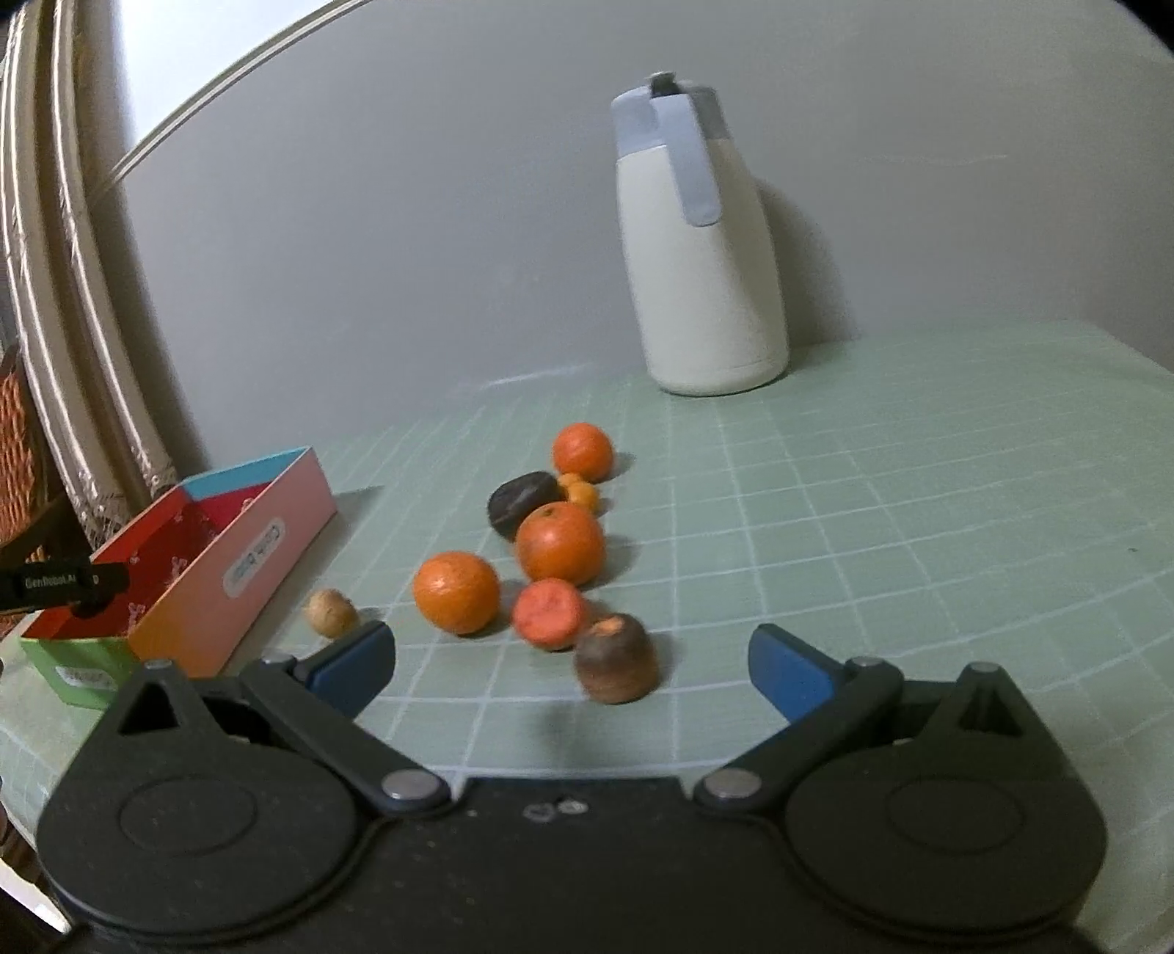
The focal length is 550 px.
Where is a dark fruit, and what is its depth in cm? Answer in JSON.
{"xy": [617, 667], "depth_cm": 18.3}
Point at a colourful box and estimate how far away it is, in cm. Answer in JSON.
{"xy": [210, 551], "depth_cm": 26.9}
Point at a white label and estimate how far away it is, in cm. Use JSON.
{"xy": [242, 571], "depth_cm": 29.7}
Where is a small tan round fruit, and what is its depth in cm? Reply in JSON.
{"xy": [328, 610], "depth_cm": 25.6}
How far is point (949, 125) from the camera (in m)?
0.375
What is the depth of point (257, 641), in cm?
28.1
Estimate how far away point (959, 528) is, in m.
0.219
